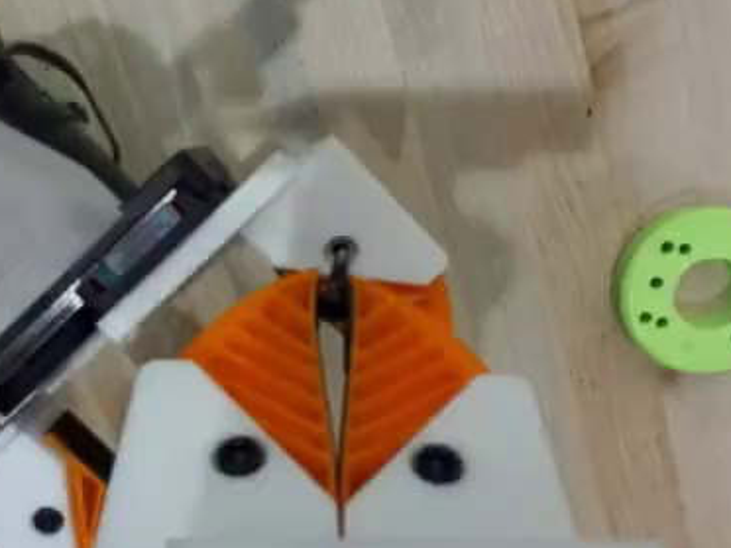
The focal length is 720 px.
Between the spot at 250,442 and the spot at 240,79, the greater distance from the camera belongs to the spot at 240,79.
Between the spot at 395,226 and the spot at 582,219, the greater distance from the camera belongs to the spot at 582,219.
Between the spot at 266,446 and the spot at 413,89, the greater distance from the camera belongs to the spot at 413,89.
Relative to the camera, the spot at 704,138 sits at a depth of 0.383 metres.
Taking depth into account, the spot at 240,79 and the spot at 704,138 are 0.243 metres apart.
